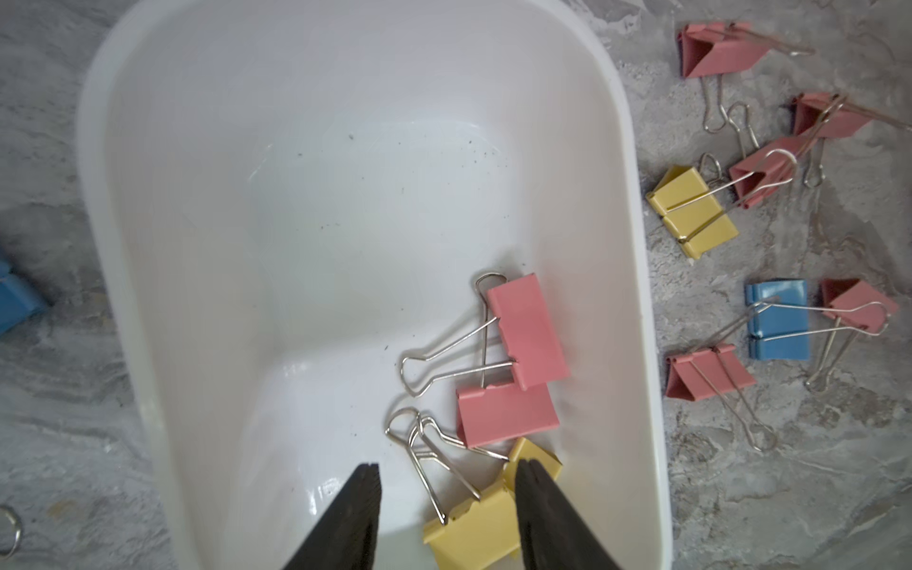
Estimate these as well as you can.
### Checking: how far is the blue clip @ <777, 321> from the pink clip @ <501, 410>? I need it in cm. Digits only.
20.2

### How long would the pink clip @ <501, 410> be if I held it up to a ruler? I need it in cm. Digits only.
4.9

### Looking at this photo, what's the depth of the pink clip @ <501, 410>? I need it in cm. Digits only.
15.8

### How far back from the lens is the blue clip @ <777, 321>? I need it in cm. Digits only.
21.1

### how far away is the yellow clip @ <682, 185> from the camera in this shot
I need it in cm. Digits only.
18.0

